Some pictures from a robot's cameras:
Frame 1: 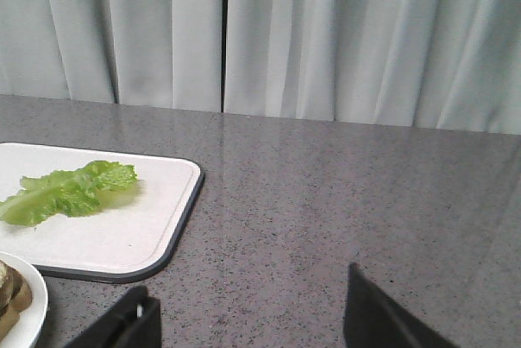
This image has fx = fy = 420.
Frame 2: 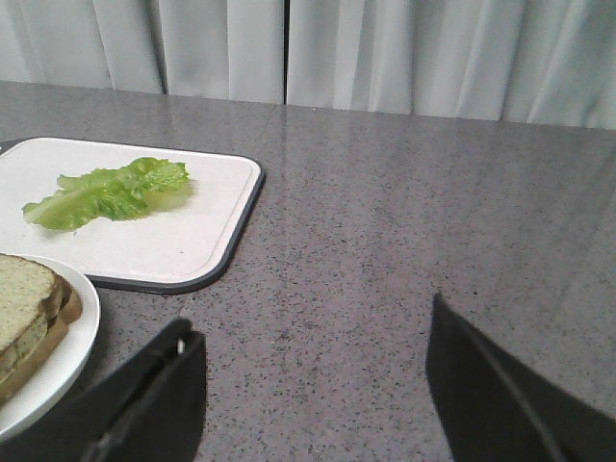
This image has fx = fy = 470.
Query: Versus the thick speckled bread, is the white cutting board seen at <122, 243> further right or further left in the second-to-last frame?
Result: right
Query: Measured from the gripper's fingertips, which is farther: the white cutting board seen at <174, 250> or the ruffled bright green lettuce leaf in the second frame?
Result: ruffled bright green lettuce leaf
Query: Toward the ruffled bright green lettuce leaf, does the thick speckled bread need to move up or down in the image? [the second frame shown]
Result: up
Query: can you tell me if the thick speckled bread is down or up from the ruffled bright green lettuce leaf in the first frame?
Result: down
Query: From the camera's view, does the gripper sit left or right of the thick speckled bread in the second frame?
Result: right
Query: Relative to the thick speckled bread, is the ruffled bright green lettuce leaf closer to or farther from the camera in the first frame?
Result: farther
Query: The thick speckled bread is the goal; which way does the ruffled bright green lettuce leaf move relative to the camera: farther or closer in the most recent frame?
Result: closer
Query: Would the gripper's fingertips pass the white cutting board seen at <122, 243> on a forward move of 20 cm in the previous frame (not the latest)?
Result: no
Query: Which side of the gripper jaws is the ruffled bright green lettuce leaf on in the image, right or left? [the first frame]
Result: left
